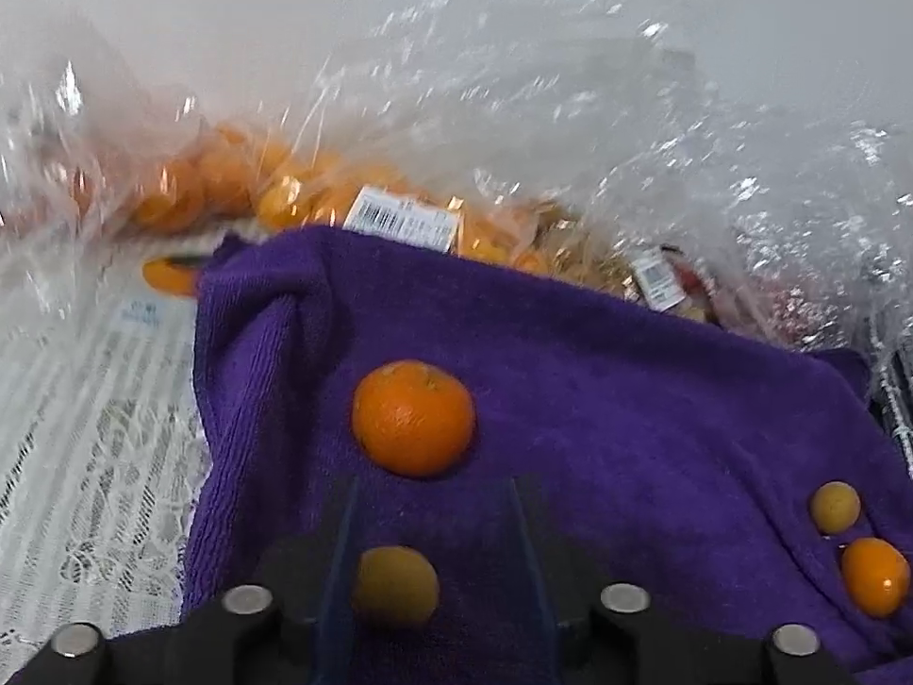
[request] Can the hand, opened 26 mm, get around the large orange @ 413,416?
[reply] no
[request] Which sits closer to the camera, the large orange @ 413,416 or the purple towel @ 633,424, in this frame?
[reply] the large orange
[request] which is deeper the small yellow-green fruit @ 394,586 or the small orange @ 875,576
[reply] the small orange
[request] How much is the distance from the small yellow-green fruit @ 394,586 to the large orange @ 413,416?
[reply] 59 mm
